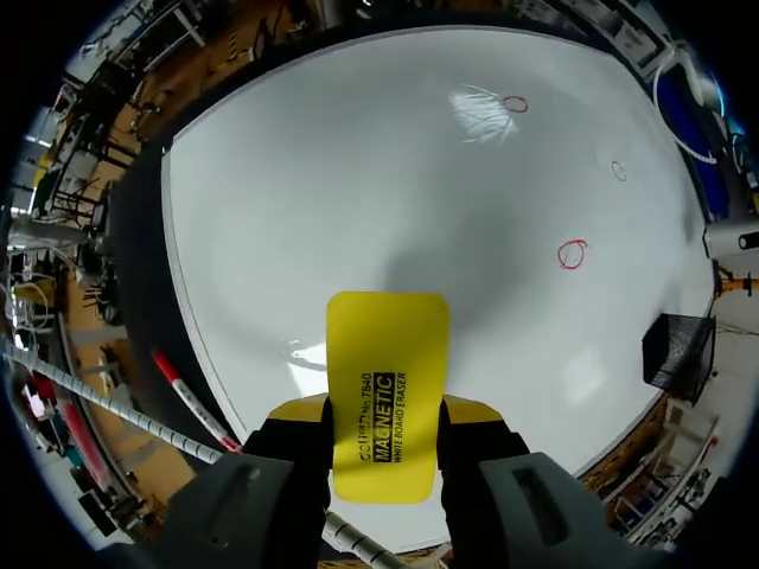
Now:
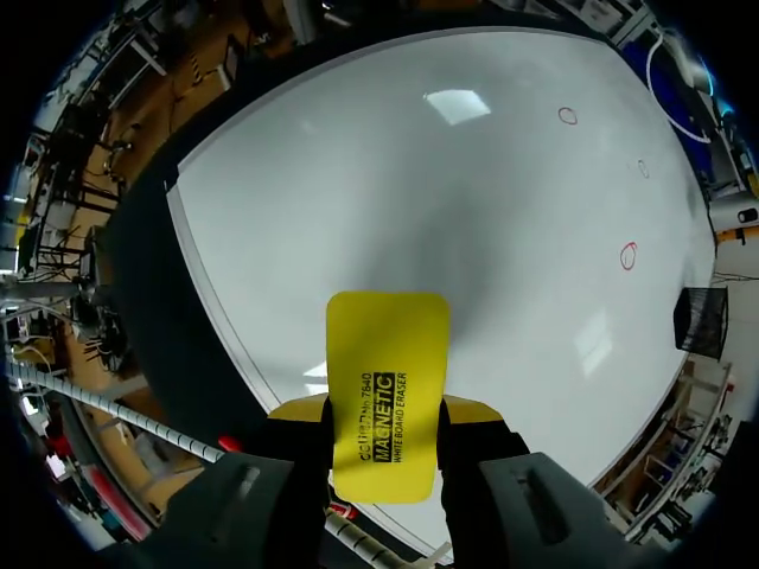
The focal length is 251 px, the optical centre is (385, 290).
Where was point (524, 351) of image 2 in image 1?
hidden
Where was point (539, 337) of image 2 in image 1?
hidden
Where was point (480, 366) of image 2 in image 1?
hidden
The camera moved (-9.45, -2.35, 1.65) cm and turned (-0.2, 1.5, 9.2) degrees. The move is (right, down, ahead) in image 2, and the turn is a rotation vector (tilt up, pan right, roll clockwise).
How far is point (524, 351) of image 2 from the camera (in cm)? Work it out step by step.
Same point in image 1: hidden, so can't triangulate
Depth by eye ≈ 16.3 cm
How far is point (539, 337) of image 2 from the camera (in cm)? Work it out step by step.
Same point in image 1: hidden, so can't triangulate
Depth by eye ≈ 16.3 cm
